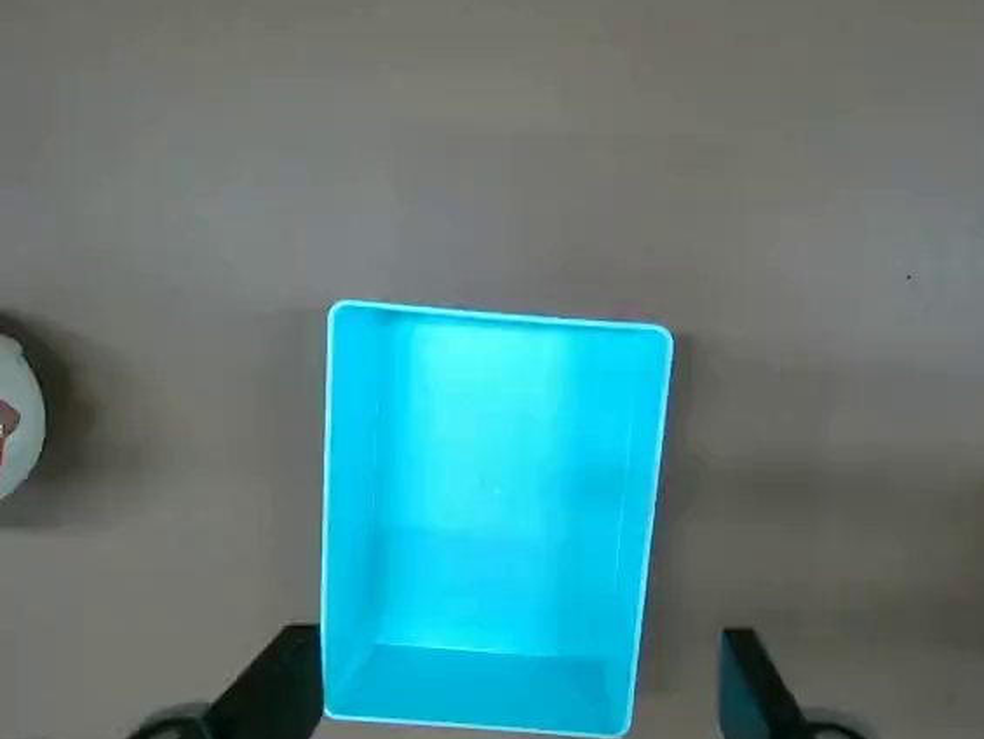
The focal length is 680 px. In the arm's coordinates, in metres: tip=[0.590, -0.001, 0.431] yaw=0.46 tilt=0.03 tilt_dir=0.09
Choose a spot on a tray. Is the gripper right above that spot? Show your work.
Tray: at (349, 516)
Spot straight below the gripper: (546, 409)
Gap right in the picture: about -0.157 m
Gap up in the picture: about -0.078 m
Picture right, in the arm's axes = (cos(yaw), sin(yaw)) = (cos(0.46), sin(0.46)) = (0.896, 0.444)
Picture up, in the arm's axes = (-sin(yaw), cos(yaw)) = (-0.444, 0.896)
Move = gap right * picture right + gap up * picture up = -0.157 * (0.896, 0.444) + (-0.078) * (-0.444, 0.896) = (-0.106, -0.140) m
Target = tip + move = (0.590, -0.001) + (-0.106, -0.140) = (0.484, -0.141) m
Length of the move = sqrt((-0.106)^2 + (-0.140)^2) = 0.176 m
Lined up (within 0.02 m)? 0.176 >= 0.02, so no
